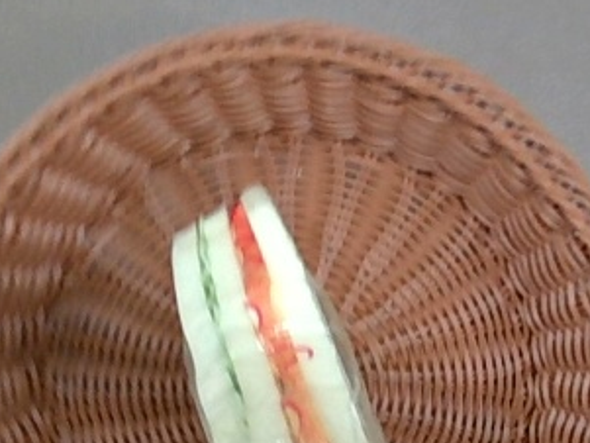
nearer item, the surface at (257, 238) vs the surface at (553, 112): The surface at (257, 238).
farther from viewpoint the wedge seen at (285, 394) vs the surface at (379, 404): The surface at (379, 404).
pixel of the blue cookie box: Not in this picture.
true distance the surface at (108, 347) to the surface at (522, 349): 7.3 inches.
